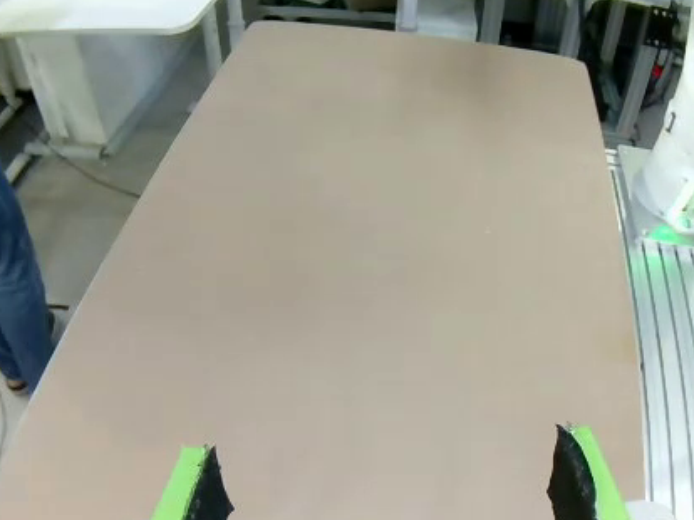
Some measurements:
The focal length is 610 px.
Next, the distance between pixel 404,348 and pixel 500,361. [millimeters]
97 millimeters

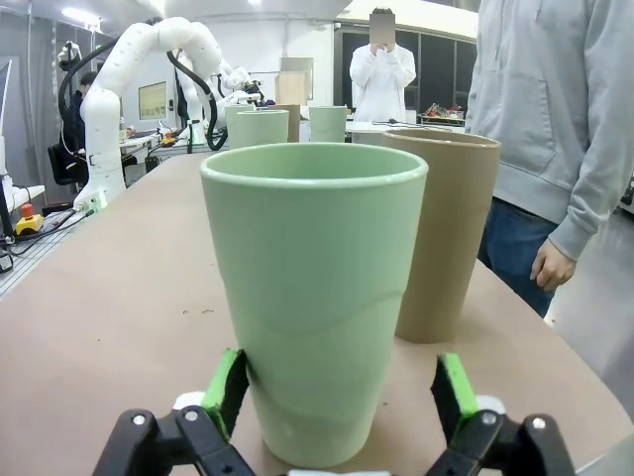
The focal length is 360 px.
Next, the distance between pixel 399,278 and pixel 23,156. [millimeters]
4944 millimeters

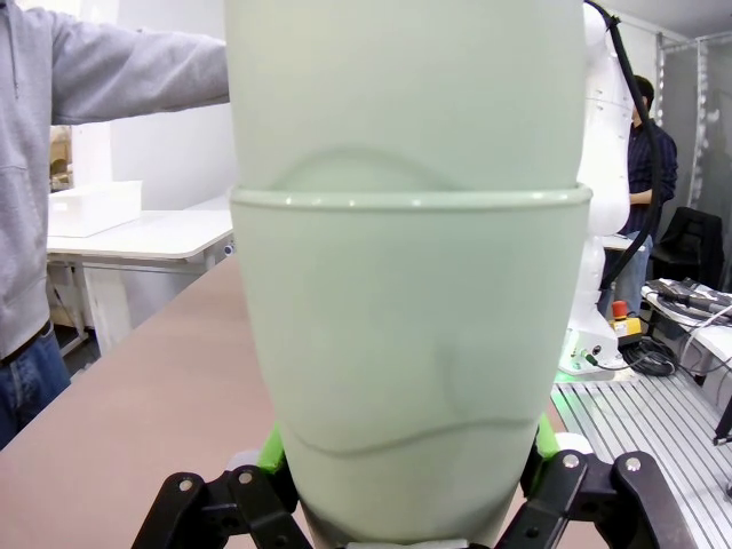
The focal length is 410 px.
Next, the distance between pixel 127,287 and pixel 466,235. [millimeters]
2154 millimeters

